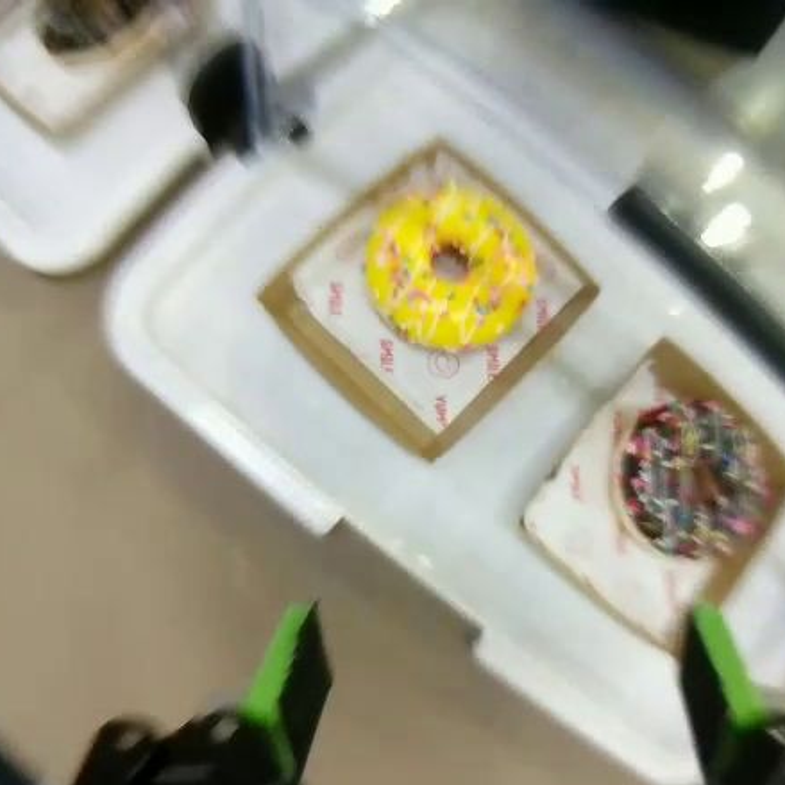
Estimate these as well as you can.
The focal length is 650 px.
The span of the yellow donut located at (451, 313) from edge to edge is 3.5 inches.
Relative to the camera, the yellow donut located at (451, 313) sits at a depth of 13.1 inches.
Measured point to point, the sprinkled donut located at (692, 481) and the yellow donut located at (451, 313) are 6.3 inches apart.
